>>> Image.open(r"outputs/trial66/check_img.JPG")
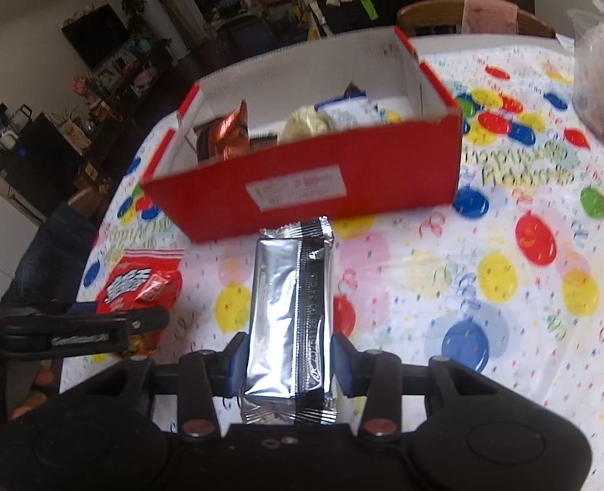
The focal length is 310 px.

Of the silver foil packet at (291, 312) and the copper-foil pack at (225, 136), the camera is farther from the copper-foil pack.
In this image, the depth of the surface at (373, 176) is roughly 0.24 metres.
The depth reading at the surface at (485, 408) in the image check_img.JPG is 0.05 metres.
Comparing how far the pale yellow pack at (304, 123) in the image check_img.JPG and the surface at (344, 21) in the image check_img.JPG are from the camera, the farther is the surface at (344, 21) in the image check_img.JPG.
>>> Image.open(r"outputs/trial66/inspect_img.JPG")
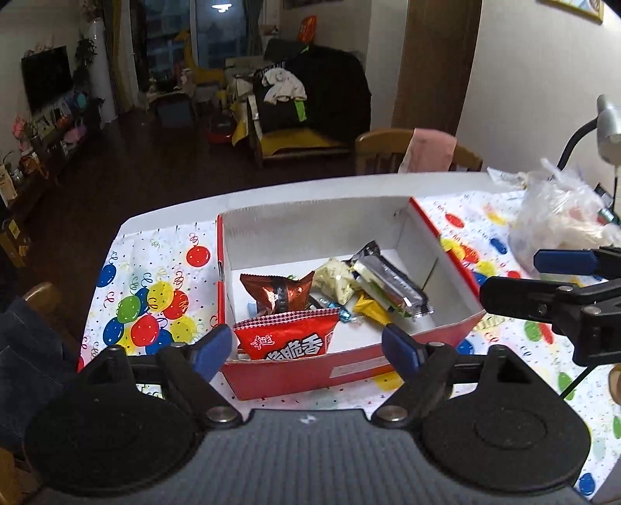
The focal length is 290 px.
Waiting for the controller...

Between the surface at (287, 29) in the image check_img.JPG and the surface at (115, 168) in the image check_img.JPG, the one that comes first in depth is the surface at (115, 168) in the image check_img.JPG.
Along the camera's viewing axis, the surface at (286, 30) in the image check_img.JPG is 2.92 metres out.
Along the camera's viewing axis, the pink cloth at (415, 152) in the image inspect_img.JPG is 0.85 metres out.
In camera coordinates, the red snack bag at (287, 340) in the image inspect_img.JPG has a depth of 0.27 metres.
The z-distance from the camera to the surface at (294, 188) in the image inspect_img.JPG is 0.61 metres.
